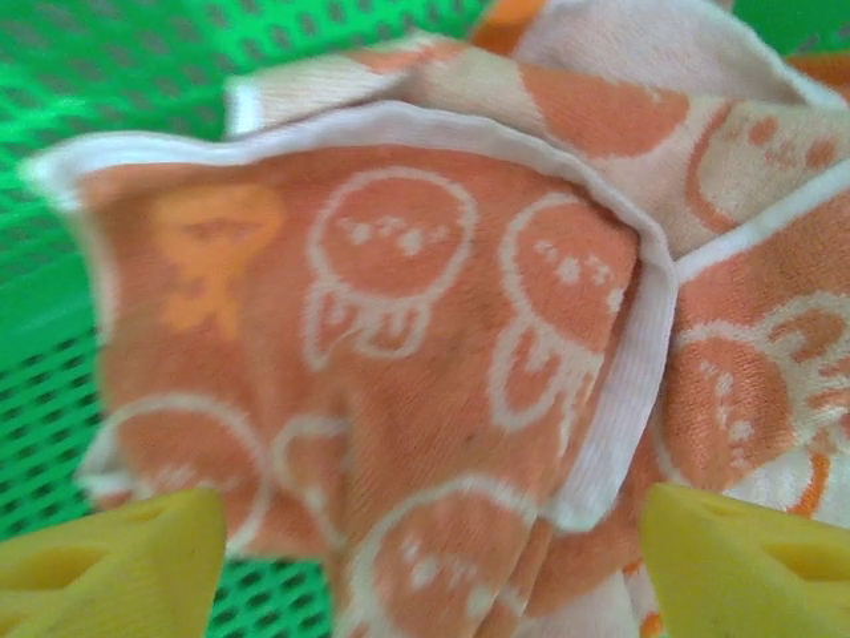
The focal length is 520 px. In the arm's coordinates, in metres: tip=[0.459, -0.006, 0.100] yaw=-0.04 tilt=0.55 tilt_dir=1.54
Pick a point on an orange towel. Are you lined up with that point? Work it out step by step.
Orange towel: at (371, 347)
Where the gripper would land: (432, 478)
Error right in the picture ~ -0.016 m
Error up in the picture ~ 0.030 m
Picture right, in the arm's axes = (cos(yaw), sin(yaw)) = (cos(-0.04), sin(-0.04)) = (0.999, -0.040)
Picture up, in the arm's axes = (-sin(yaw), cos(yaw)) = (0.040, 0.999)
Move = error right * picture right + error up * picture up = -0.016 * (0.999, -0.040) + 0.030 * (0.040, 0.999) = (-0.015, 0.031) m
Goal = tip + move = (0.459, -0.006) + (-0.015, 0.031) = (0.444, 0.025) m
Distance to move = sqrt((-0.015)**2 + 0.031**2) = 0.034 m
Lined up (within 0.02 m)? 0.034 >= 0.02, so no
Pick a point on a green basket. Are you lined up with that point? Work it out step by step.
Green basket: at (80, 95)
Where the gripper would land: (432, 478)
Error right in the picture ~ -0.079 m
Error up in the picture ~ 0.085 m
Picture right, in the arm's axes = (cos(yaw), sin(yaw)) = (cos(-0.04), sin(-0.04)) = (0.999, -0.040)
Picture up, in the arm's axes = (-sin(yaw), cos(yaw)) = (0.040, 0.999)
Move = error right * picture right + error up * picture up = -0.079 * (0.999, -0.040) + 0.085 * (0.040, 0.999) = (-0.076, 0.088) m
Goal = tip + move = (0.459, -0.006) + (-0.076, 0.088) = (0.383, 0.082) m
Distance to move = sqrt((-0.076)**2 + 0.088**2) = 0.116 m
Lined up (within 0.02 m)? 0.116 >= 0.02, so no
